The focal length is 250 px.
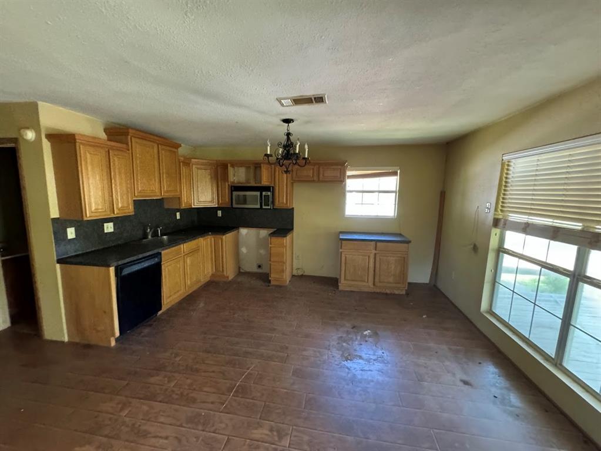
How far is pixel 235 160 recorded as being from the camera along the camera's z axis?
4602 millimetres

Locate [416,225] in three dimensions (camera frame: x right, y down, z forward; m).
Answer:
(2.12, -0.01, 4.48)

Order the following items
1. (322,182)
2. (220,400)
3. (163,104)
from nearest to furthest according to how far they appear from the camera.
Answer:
(220,400)
(163,104)
(322,182)

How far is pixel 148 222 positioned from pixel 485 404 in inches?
179

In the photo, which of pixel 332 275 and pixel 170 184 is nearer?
pixel 170 184

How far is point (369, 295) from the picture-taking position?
405 centimetres

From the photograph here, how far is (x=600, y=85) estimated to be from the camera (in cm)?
172

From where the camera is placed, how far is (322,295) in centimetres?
404

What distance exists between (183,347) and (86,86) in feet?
8.37

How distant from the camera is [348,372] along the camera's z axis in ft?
7.51

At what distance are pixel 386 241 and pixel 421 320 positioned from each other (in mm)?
1311

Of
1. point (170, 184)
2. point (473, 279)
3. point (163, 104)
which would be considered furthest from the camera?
point (170, 184)

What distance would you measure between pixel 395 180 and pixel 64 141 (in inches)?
180

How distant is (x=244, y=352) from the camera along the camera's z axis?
8.36 feet

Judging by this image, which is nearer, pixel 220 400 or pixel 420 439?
pixel 420 439

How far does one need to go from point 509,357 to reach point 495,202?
1.64 m

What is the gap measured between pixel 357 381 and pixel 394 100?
8.33ft

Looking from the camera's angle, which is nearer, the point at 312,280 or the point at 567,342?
the point at 567,342

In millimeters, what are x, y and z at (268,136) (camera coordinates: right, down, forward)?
(-486, -1365, 3758)

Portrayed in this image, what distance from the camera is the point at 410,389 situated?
6.86ft

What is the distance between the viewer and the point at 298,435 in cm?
169

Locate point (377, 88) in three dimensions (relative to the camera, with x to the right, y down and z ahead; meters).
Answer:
(0.62, -1.10, 1.96)

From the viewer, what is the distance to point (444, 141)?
402cm
